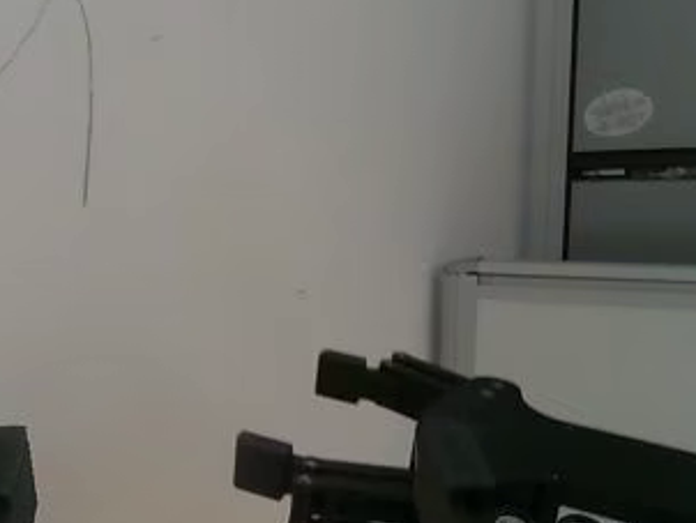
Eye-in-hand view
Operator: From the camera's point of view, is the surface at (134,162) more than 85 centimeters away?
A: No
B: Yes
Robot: A
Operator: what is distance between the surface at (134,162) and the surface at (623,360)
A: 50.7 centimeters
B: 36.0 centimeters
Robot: A
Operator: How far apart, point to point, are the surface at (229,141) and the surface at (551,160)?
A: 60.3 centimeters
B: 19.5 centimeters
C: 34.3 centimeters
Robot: A
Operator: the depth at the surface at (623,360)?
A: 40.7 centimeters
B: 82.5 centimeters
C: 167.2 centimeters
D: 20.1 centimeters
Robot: B
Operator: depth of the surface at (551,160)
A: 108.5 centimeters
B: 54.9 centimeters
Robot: A
